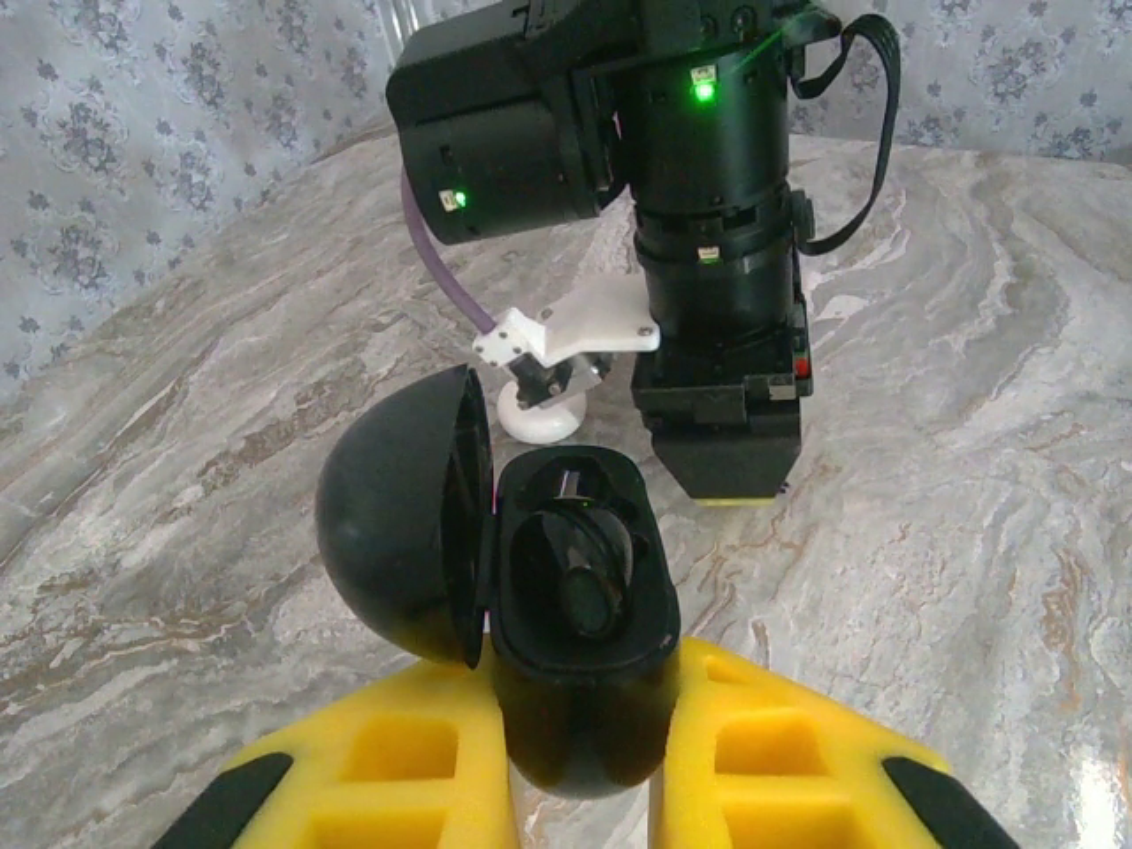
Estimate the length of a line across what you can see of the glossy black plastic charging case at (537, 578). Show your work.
Physical span ≈ 4.6 cm
Endpoints: (365, 414), (670, 706)
Span in the image = √((670 − 365)² + (706 − 414)²) = 422 px
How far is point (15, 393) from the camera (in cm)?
46.4
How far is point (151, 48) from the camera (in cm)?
52.7
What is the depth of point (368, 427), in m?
0.078
